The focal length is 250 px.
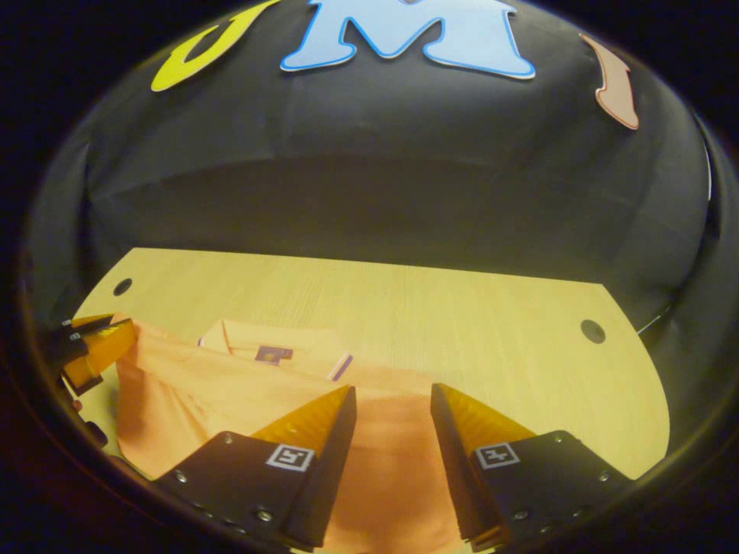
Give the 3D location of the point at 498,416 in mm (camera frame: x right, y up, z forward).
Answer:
(62, -78, 90)

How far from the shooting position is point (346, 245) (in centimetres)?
37.1

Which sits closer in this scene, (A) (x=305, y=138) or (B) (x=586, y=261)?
(A) (x=305, y=138)

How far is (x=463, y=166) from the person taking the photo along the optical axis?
0.907 ft

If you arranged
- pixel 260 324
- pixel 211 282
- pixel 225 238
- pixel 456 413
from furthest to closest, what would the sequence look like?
pixel 225 238
pixel 211 282
pixel 260 324
pixel 456 413

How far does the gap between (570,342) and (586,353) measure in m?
0.035

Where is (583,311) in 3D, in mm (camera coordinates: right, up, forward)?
(352, -62, 287)

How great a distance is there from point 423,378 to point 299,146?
0.351m

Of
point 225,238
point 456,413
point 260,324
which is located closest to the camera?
point 456,413

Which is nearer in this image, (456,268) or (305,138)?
(305,138)

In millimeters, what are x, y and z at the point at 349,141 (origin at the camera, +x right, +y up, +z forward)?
(-31, 198, 272)

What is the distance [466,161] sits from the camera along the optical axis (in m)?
0.271

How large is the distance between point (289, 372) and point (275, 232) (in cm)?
25.3

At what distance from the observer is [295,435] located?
8.2 centimetres

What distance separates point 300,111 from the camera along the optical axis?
0.809 ft

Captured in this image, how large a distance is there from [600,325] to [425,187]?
0.376 m

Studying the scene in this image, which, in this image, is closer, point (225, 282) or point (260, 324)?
point (260, 324)

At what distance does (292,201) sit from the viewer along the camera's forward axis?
0.332 metres

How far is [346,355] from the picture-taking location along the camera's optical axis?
0.230 metres

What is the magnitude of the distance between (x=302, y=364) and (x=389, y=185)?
0.266 meters

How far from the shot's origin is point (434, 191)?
0.306 meters

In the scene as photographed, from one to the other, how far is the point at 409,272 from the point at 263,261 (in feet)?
0.767

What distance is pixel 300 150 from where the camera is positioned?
0.283m
